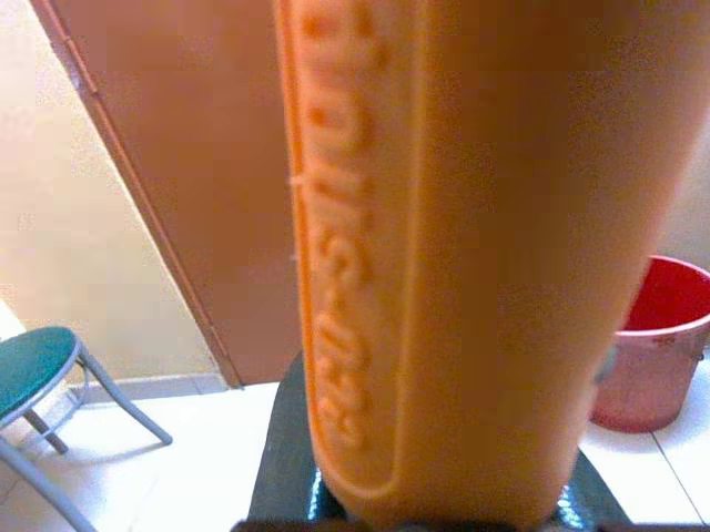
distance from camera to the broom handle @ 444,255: 5.1 centimeters
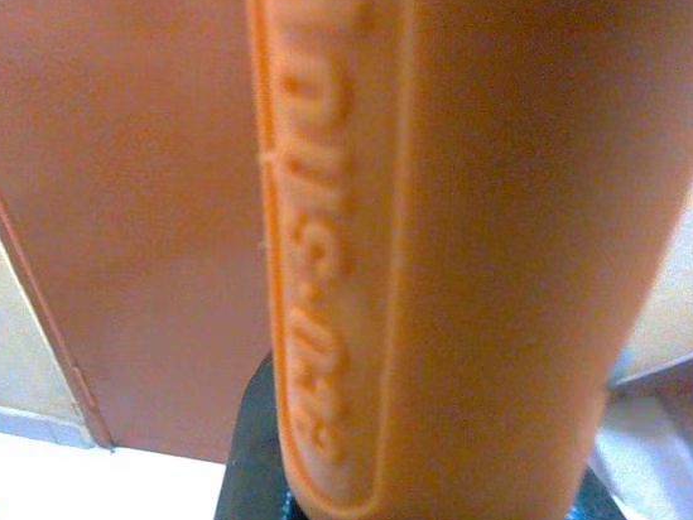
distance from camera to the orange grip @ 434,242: 4.9 centimeters
